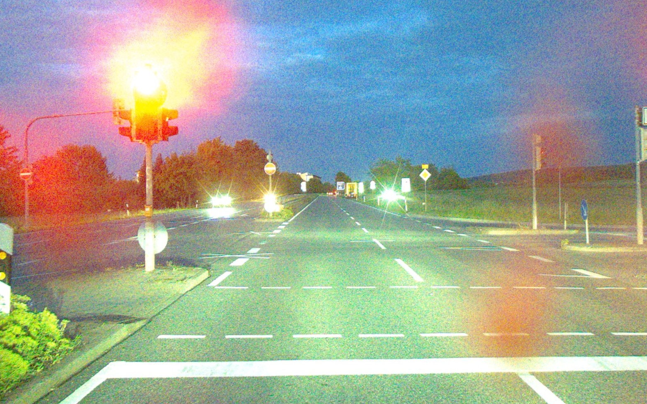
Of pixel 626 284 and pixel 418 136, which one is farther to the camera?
pixel 418 136

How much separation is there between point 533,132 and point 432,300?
61.6 feet

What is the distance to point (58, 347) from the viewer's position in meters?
5.77

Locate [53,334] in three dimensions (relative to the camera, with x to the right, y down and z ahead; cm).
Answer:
(-231, 108, 580)

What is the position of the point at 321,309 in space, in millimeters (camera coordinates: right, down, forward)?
(-30, 1353, 8840)

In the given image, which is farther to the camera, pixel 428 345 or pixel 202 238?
pixel 202 238

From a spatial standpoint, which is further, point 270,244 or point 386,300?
point 270,244

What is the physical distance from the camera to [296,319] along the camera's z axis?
26.8ft

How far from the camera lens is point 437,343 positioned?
6857 millimetres

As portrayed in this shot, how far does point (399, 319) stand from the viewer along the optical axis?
26.7 feet

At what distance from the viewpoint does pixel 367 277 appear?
1223 centimetres

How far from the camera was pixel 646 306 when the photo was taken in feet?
30.5

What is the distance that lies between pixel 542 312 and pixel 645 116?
40.0ft

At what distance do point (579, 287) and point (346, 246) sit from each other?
30.0 feet

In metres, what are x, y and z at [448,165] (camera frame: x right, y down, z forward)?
(8.72, -2.45, 46.75)

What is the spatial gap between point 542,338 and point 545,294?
11.1 feet

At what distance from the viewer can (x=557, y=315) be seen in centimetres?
846

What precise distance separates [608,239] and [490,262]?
948 centimetres

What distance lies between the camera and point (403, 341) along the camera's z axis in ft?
22.8

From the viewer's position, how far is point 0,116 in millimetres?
40220

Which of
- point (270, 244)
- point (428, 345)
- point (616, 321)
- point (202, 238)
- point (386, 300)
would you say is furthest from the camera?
point (202, 238)

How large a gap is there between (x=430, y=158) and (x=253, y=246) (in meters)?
29.3

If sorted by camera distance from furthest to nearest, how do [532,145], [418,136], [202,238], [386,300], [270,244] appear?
[418,136]
[532,145]
[202,238]
[270,244]
[386,300]
